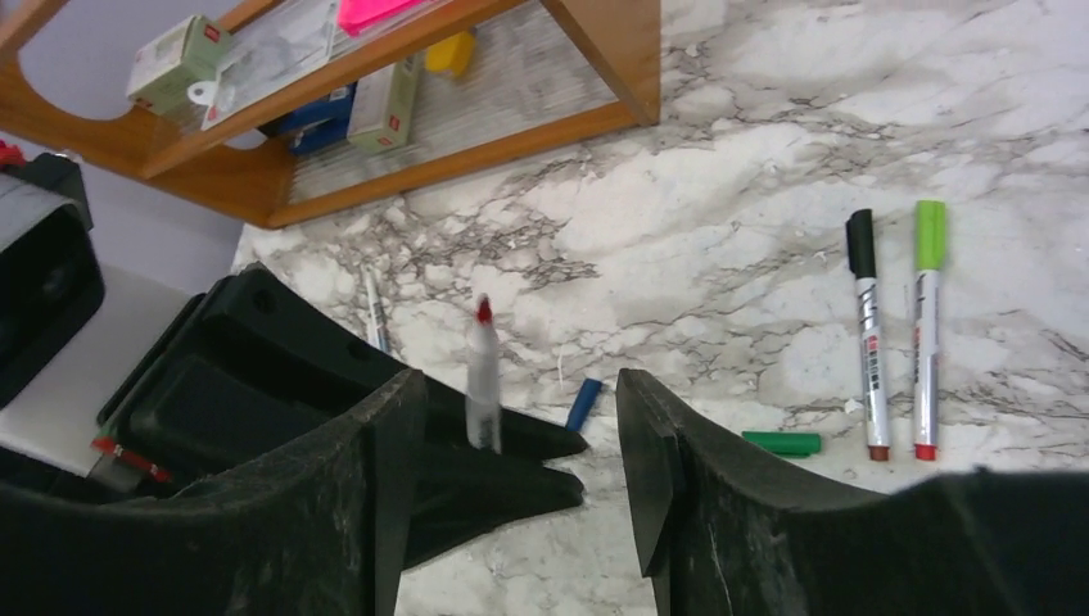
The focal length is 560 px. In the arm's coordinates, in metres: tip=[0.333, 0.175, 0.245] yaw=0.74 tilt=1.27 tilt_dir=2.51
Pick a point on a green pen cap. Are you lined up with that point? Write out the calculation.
Green pen cap: at (787, 443)
Going straight down, the gripper lands at: (739, 449)
Offset right in the image ≈ 0.029 m
Offset up in the image ≈ 0.001 m
Image right, in the arm's axes = (cos(yaw), sin(yaw)) = (cos(0.74), sin(0.74)) = (0.738, 0.674)
Image up, in the arm's axes = (-sin(yaw), cos(yaw)) = (-0.674, 0.738)
Move = offset right * image right + offset up * image up = 0.029 * (0.738, 0.674) + 0.001 * (-0.674, 0.738) = (0.021, 0.020) m
New position = tip + move = (0.333, 0.175) + (0.021, 0.020) = (0.354, 0.195) m
Distance to move = sqrt(0.021^2 + 0.020^2) = 0.029 m
Lined up (within 0.02 m)? 0.029 >= 0.02, so no
